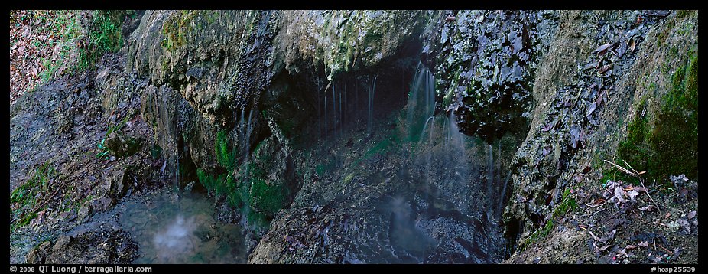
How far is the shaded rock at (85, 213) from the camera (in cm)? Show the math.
Opposite edges: (91, 202), (78, 221)
True span ~ 39.0 cm
Span in pixels = sqrt((91 - 78)**2 + (221 - 202)**2) = 23 px
Focal length ~ 420 px
Distance from the camera = focal length * true span / span in pixels = 420 * 39.0 / 23 = 712.2 cm
